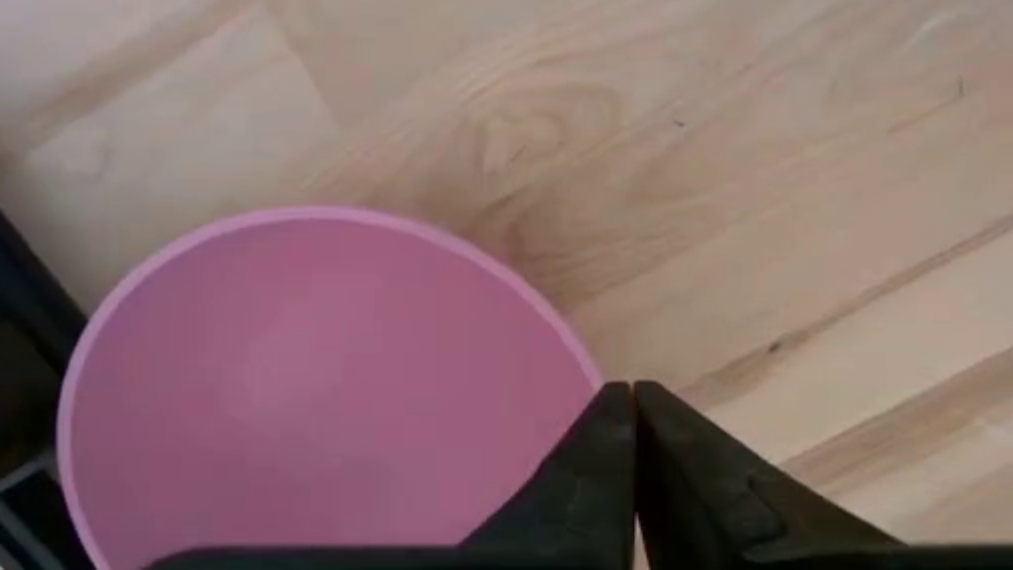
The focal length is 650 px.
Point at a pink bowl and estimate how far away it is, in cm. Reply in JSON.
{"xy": [333, 383], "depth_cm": 23.4}
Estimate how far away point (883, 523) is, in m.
0.259
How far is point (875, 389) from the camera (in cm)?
24.4
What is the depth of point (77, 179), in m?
0.215
